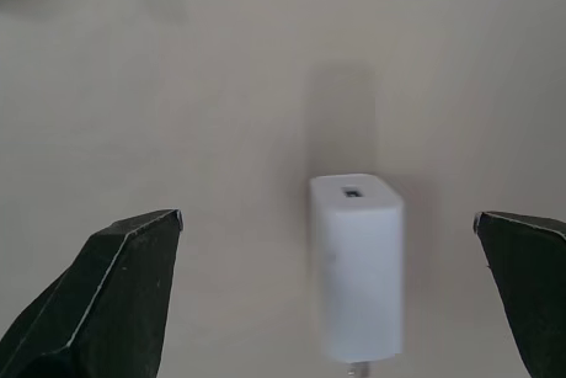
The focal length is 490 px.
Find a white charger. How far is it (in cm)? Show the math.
Pixel: (358, 212)
Edges: (317, 276), (402, 273)
Apparent size = sqrt((402 - 317)**2 + (276 - 273)**2) = 85 px
True size ~ 2.4 cm
Distance = focal length * true size / apparent size = 490 * 2.4 / 85 = 13.8 cm
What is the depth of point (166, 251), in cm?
9.6
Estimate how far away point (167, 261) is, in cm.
9.7
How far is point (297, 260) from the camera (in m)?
0.169
